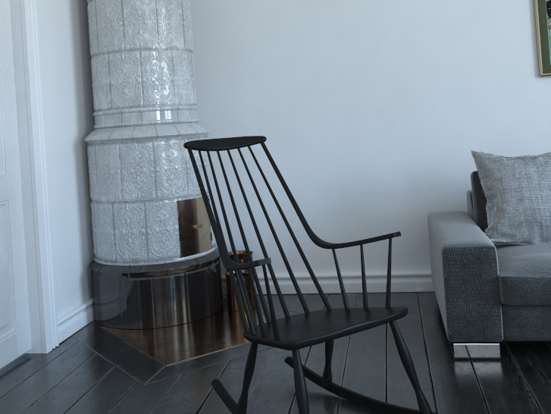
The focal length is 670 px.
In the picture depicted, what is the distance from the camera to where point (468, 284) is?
290 centimetres

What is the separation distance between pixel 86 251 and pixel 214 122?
1092 mm

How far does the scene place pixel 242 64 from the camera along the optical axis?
4.09m

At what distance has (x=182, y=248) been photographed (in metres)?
3.70

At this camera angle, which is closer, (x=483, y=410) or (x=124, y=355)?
(x=483, y=410)

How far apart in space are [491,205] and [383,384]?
113cm

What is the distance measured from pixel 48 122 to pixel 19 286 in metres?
0.84

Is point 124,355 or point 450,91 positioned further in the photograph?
point 450,91

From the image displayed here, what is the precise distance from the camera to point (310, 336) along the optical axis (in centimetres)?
212

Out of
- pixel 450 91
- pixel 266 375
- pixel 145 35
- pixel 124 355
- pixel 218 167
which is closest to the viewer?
pixel 266 375

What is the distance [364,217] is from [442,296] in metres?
1.13

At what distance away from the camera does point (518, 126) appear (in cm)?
388

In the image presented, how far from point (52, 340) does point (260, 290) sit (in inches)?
55.7

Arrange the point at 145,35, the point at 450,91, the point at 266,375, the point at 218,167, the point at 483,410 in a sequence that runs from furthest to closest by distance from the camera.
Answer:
the point at 218,167
the point at 450,91
the point at 145,35
the point at 266,375
the point at 483,410

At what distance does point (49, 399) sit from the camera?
2.78 metres

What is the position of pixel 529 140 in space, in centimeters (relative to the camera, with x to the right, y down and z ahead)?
(146, -38, 388)

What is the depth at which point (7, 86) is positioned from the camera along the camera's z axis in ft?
10.3

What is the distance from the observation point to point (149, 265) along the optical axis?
3639 mm

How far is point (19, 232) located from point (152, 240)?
2.29ft

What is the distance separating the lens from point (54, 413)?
2648 millimetres

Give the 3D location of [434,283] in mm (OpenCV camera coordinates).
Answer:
(839, 399, 3650)

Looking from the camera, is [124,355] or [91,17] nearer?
[124,355]

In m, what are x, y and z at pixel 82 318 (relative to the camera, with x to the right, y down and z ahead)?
(-1.06, 0.61, 3.75)
